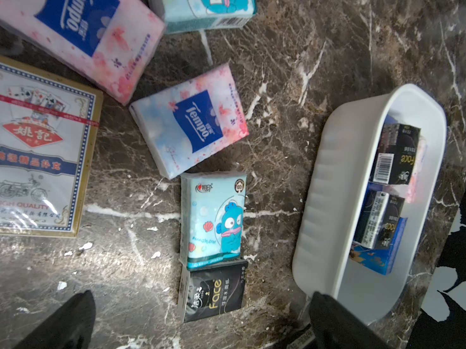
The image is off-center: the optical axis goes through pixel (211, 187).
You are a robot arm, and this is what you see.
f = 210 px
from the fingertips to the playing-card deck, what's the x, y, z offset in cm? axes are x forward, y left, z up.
[2.0, 10.0, 7.1]
